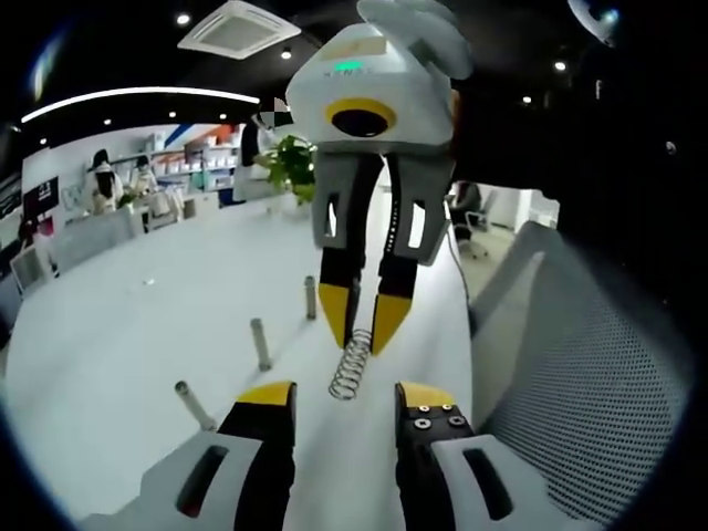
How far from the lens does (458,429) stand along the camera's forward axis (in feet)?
0.21

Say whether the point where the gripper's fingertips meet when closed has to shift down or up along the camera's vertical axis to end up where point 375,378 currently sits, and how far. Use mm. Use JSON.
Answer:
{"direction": "down", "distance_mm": 45}

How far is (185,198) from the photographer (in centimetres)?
228.5

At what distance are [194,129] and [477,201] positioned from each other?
5.38 meters

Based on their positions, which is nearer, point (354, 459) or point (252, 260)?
point (354, 459)

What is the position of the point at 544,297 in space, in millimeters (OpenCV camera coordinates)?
(216, 26, 197)

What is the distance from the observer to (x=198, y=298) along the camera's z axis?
329 millimetres

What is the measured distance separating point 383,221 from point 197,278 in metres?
0.67

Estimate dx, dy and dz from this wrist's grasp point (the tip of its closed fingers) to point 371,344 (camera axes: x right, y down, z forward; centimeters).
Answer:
(0.8, -1.4, 2.8)

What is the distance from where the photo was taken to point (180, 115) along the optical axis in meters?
2.78

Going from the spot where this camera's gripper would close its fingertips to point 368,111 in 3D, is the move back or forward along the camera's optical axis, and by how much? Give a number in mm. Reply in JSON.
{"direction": "back", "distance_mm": 41}

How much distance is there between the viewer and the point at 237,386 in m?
0.19

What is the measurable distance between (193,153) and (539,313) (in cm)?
466.4

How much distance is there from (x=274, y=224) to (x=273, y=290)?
1.621 feet

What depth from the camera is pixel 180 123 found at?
9.416 feet

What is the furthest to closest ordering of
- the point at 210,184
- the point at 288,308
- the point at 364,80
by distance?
1. the point at 210,184
2. the point at 288,308
3. the point at 364,80

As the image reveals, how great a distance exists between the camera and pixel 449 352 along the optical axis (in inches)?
9.87

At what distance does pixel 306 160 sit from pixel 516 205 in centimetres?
463.0

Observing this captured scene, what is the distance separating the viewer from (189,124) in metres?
3.04

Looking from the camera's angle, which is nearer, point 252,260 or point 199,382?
point 199,382

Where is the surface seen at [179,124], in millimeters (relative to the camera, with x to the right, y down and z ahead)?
(-3315, -2871, 2871)

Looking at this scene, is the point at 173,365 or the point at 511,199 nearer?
the point at 173,365

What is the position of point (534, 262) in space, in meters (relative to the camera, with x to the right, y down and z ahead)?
(0.234, -0.015, 0.234)

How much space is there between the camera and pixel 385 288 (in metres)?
0.13

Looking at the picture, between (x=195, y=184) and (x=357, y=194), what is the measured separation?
465.9 centimetres

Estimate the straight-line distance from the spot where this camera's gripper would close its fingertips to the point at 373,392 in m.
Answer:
0.10

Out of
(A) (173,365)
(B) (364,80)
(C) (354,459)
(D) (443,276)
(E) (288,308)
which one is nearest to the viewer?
(B) (364,80)
